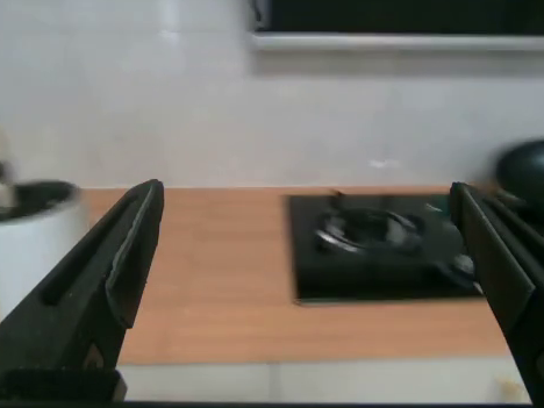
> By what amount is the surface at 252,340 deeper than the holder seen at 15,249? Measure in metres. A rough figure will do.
The depth of the surface at 252,340 exceeds that of the holder seen at 15,249 by 0.09 m.
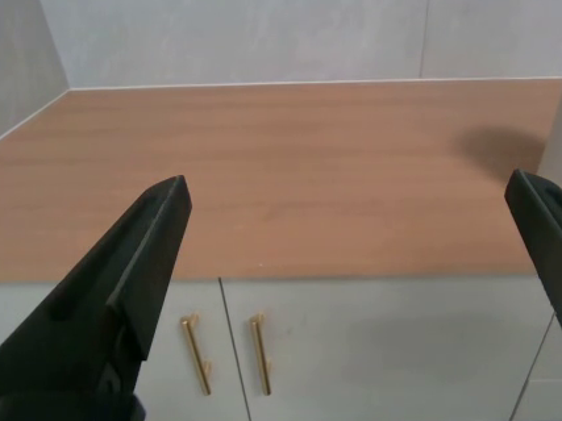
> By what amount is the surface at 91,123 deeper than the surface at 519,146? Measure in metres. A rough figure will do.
The depth of the surface at 91,123 exceeds that of the surface at 519,146 by 0.18 m.
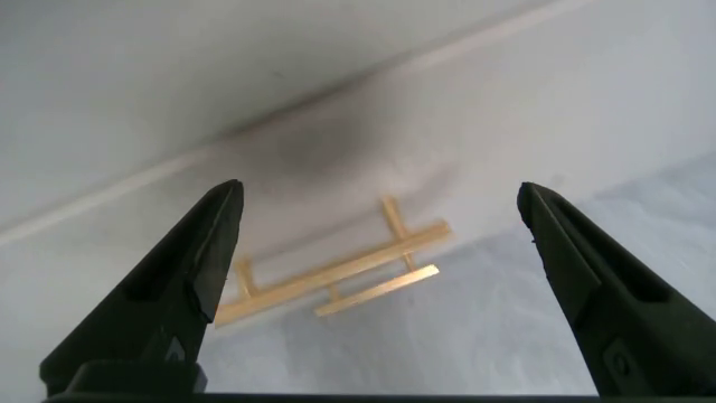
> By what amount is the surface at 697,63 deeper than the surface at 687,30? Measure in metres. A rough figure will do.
The depth of the surface at 697,63 exceeds that of the surface at 687,30 by 0.04 m.
